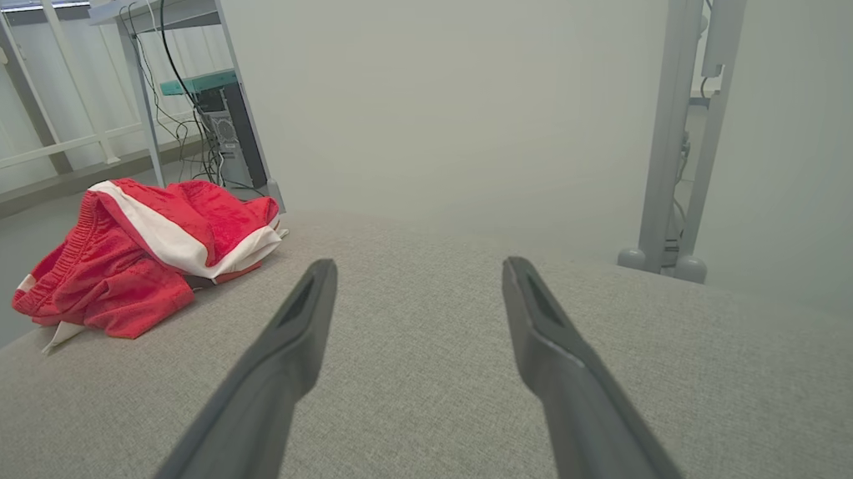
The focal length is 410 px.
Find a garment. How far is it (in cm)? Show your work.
Position in the image: (138, 259)
Opposite edges: (102, 182), (177, 310)
Size in pixels = √((177 - 102)² + (310 - 182)²) = 148 px
Physical size ≈ 13.6 cm
Depth = focal length · physical size / size in pixels = 410 · 13.6 / 148 = 37.7 cm
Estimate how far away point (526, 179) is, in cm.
69.9
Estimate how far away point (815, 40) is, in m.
0.421
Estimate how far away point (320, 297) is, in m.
0.093
